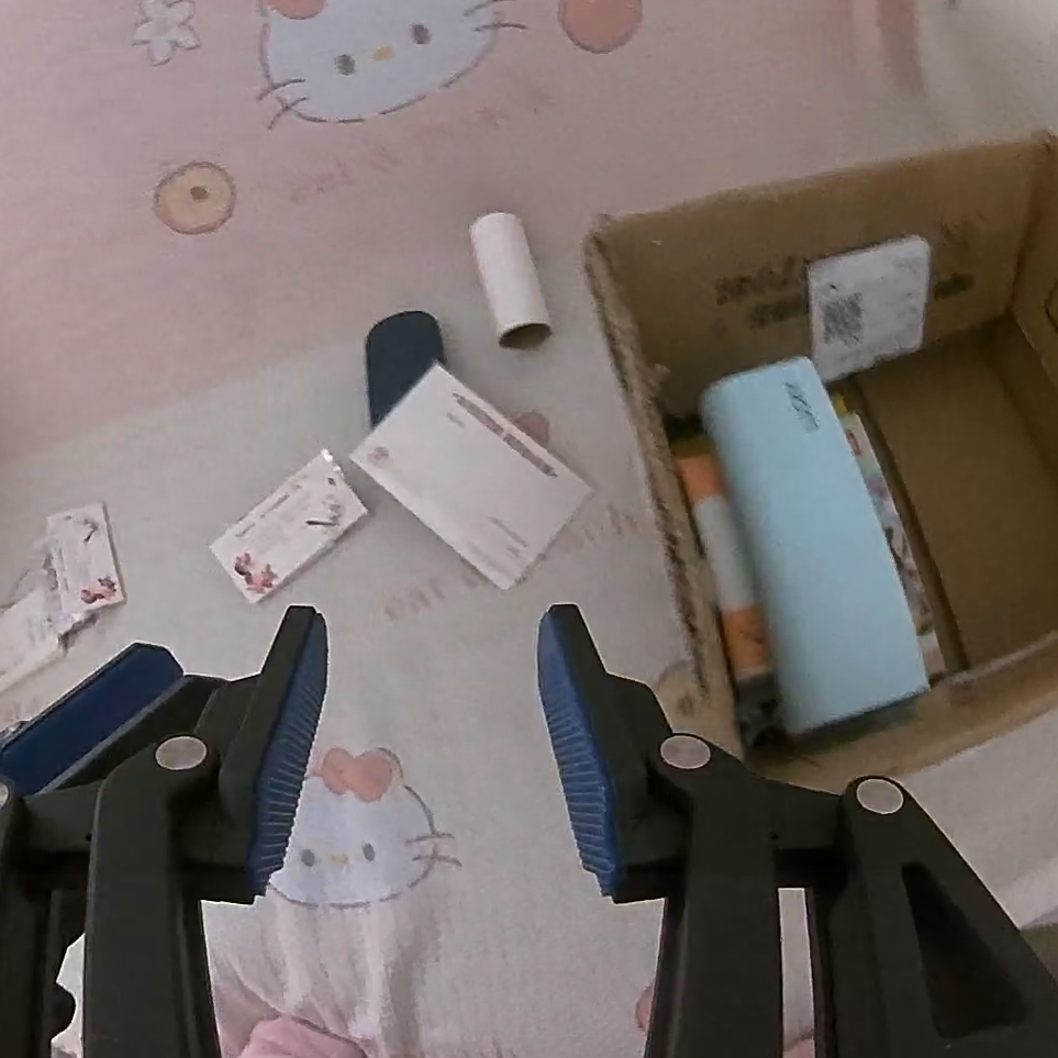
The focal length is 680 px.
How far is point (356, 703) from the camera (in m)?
0.412
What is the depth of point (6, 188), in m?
0.475
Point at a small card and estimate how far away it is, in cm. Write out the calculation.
Location: (481, 485)
Endpoints: (392, 409), (550, 542)
Size in the image = sqrt((550 - 392)^2 + (542 - 409)^2) = 207 px
True size: about 13.9 cm
Distance from the camera = focal length * true size / size in the image = 680 * 13.9 / 207 = 45.7 cm
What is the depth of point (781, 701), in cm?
21.7
